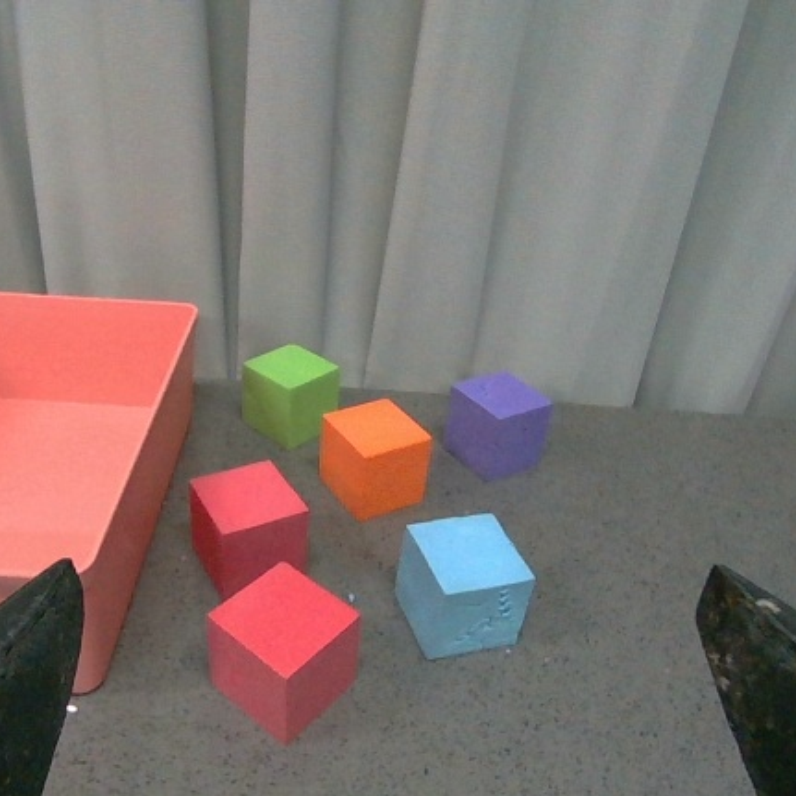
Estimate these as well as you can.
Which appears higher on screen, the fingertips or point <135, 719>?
the fingertips

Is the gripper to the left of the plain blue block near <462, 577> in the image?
yes

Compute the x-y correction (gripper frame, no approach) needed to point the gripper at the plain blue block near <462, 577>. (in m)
right 0.074, down 0.207

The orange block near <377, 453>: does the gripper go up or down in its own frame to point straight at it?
down

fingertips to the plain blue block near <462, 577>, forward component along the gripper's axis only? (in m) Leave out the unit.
0.253

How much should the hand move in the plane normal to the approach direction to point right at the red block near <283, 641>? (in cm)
left 2.7, down 20.6

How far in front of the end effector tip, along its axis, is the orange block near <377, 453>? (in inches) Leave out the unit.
14.9

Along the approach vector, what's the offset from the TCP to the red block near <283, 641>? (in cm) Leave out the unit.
20.1

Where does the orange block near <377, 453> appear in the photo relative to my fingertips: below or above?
above

